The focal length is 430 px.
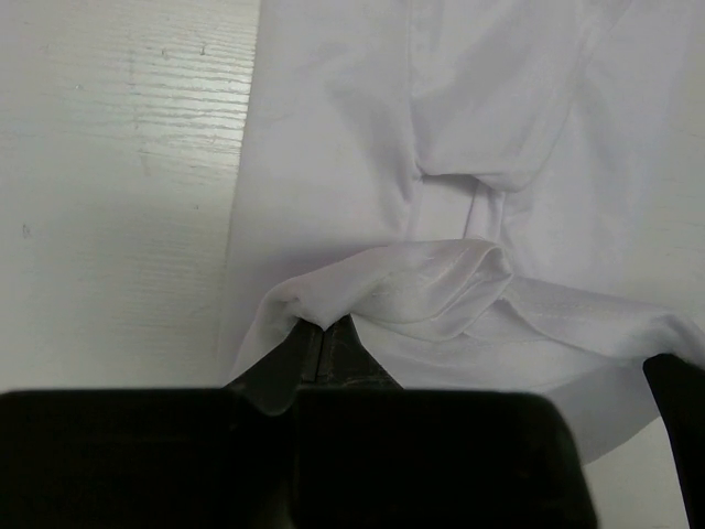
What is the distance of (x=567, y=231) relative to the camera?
0.26 metres

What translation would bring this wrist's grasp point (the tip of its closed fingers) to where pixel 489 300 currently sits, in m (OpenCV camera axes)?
(0.073, -0.002, 0.052)

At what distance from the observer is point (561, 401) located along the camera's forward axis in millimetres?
222

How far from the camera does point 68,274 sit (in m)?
0.21

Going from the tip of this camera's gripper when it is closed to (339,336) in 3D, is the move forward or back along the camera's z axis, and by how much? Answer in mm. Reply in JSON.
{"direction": "back", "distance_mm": 38}

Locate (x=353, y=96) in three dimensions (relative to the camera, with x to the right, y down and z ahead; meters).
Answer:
(0.005, -0.089, 0.224)

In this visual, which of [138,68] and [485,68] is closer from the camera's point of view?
[138,68]

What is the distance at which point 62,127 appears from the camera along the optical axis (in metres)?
0.20

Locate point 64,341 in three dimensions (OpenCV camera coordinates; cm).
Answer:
(-14.3, 3.7, 21.9)

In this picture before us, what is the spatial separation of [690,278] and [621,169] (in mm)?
97

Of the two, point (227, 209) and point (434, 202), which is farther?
point (434, 202)

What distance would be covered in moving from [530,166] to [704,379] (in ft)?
0.41

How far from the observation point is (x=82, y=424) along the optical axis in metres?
0.03

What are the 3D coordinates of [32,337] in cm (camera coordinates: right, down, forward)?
(-15.7, 3.5, 21.6)

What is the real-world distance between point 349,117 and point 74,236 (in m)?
0.15

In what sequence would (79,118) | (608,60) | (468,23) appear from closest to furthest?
1. (79,118)
2. (468,23)
3. (608,60)

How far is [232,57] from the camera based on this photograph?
21.0 centimetres

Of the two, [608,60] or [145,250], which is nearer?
[145,250]

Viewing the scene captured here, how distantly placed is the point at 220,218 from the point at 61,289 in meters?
0.09

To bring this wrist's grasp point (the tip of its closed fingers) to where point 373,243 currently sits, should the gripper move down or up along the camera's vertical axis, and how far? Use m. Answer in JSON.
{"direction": "up", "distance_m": 0.031}

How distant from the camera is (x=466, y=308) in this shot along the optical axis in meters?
0.20

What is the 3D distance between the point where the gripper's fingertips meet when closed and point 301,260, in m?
0.09

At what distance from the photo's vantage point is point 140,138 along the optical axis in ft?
0.68

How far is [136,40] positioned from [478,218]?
7.79 inches

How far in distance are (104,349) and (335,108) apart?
17.4 centimetres

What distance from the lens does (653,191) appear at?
271 mm

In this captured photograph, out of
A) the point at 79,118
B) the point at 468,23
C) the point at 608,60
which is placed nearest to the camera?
the point at 79,118
